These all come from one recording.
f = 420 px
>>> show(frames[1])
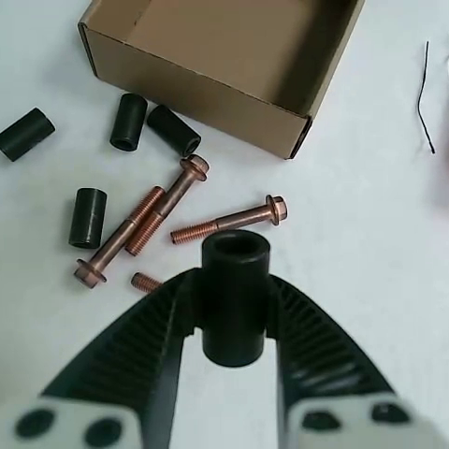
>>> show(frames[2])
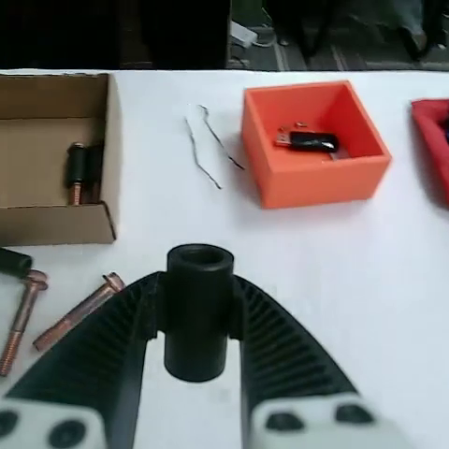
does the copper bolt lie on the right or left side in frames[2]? Left
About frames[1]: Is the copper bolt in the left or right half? Left
